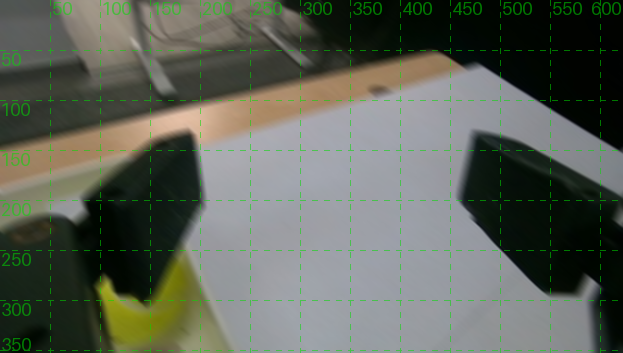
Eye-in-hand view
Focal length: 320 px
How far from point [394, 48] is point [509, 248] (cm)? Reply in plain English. The direct distance between point [509, 248] and point [394, 48] works out to 168.3 centimeters.
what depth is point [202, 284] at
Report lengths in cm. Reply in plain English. The depth at point [202, 284] is 24.9 centimeters.
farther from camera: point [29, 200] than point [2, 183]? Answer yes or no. no
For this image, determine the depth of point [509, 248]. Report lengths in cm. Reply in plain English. Point [509, 248] has a depth from the camera of 8.3 centimeters.
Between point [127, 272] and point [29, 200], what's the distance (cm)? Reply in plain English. Point [29, 200] lies at a distance from point [127, 272] of about 18.9 centimeters.
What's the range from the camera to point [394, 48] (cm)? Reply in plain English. The photo places point [394, 48] at a depth of 158.8 centimeters.
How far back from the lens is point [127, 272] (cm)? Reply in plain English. Point [127, 272] has a depth from the camera of 6.9 centimeters.
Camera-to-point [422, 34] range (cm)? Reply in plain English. The distance between the camera and point [422, 34] comes out to 149.3 centimeters.
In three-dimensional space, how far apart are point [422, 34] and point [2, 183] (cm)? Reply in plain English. The real-world distance between point [422, 34] and point [2, 183] is approximately 159.0 centimeters.
